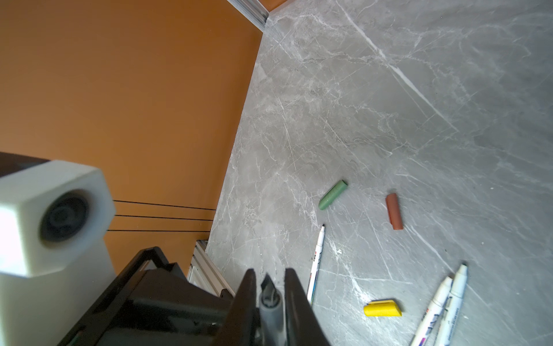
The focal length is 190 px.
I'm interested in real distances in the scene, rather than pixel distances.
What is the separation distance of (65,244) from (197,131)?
54.5 centimetres

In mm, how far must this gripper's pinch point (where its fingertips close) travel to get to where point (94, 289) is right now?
96

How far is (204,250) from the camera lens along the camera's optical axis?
0.59 metres

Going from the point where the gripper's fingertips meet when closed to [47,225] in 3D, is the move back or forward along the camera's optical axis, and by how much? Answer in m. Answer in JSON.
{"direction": "back", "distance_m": 0.027}

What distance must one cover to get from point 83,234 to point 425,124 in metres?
0.33

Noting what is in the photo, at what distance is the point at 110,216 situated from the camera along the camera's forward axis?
9.2 cm

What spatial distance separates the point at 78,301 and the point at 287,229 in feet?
1.02

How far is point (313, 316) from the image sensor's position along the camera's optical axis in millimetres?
65

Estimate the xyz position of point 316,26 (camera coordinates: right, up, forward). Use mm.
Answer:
(102, 293, 430)

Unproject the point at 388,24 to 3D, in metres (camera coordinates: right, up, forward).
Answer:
(0.189, 0.212, 0.307)

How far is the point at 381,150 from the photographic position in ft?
0.91

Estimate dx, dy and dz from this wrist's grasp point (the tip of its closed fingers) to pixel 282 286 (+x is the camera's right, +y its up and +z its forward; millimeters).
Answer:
(22, -154, 262)

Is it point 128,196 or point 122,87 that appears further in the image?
point 128,196

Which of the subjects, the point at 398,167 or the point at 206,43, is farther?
the point at 206,43

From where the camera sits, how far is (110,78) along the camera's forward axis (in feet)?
1.46

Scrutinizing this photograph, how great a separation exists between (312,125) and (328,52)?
145 mm

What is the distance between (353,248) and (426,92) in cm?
22.0

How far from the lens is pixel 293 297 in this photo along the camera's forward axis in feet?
0.24

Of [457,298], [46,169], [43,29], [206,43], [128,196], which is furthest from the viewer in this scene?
[206,43]

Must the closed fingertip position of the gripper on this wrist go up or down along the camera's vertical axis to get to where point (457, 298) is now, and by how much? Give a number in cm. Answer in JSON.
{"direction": "down", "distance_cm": 7.0}

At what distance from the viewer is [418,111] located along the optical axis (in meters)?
0.25

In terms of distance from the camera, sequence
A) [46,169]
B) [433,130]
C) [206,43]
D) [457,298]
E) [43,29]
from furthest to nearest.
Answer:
[206,43], [43,29], [433,130], [457,298], [46,169]

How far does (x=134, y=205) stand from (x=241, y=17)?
0.61 metres

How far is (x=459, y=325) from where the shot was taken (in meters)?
0.19

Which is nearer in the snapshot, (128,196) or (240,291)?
(240,291)

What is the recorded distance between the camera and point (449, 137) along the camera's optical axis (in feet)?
0.74

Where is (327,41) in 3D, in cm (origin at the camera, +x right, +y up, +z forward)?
(11.6, 24.2, 39.8)
